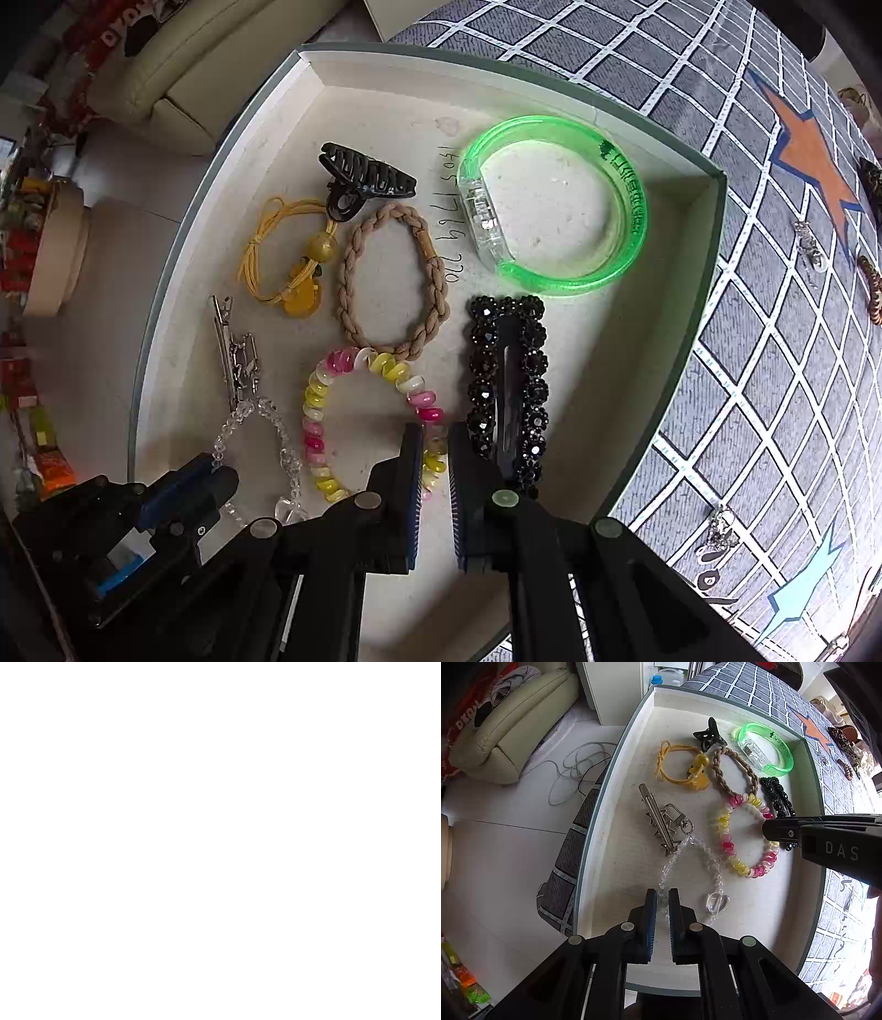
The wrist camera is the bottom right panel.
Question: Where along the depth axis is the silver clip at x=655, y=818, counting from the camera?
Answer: 13.5 centimeters.

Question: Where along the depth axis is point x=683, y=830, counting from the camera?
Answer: 14.0 centimeters.

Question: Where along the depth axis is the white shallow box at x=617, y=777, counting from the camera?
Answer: 13.0 centimeters.

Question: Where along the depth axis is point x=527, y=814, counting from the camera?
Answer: 70.0 centimeters.

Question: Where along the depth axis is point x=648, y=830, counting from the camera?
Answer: 14.1 centimeters.

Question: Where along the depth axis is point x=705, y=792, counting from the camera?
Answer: 14.5 centimeters.

